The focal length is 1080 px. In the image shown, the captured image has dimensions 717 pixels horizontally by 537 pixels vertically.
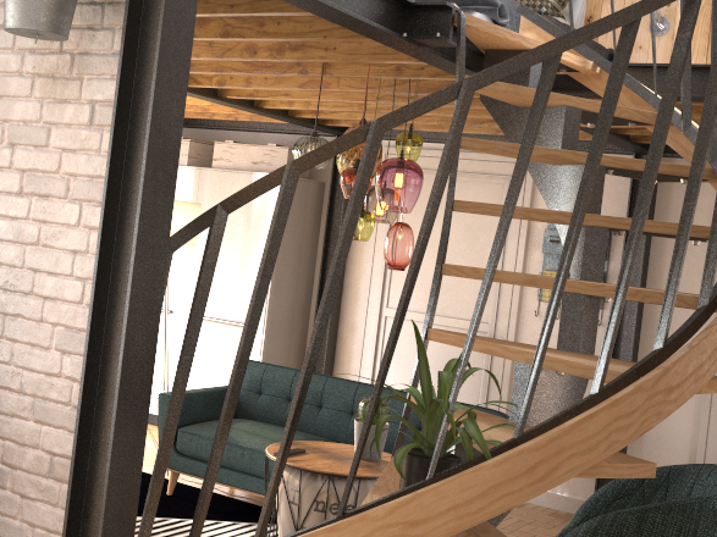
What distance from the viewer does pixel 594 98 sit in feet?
15.9

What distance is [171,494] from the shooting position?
20.7 feet

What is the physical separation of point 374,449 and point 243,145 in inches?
139

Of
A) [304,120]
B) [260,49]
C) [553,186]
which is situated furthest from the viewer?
[304,120]

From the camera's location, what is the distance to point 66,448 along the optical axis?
3.01 m

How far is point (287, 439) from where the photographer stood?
287 cm

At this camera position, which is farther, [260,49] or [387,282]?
[387,282]

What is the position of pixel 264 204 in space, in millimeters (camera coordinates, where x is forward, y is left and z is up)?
(7762, 678, 463)

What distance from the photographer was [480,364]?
7.50 metres

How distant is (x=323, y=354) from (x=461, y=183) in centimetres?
164

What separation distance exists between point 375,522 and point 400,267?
253 centimetres

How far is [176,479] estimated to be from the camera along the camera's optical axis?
631 cm

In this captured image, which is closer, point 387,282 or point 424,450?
point 424,450

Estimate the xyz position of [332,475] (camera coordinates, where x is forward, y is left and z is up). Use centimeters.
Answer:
(467, 11, -88)

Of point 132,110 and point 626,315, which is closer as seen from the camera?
point 132,110

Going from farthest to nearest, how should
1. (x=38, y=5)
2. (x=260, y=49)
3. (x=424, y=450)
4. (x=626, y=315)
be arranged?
(x=626, y=315) > (x=260, y=49) > (x=424, y=450) > (x=38, y=5)

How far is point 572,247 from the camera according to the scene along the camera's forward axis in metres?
2.86

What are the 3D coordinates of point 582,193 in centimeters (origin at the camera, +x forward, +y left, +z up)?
(289, -59, 20)

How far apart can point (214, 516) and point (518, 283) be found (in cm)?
300

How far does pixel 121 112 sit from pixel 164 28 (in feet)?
0.84

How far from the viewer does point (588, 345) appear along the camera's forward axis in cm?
357

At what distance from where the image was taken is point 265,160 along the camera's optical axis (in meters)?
7.86

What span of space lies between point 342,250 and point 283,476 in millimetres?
2211
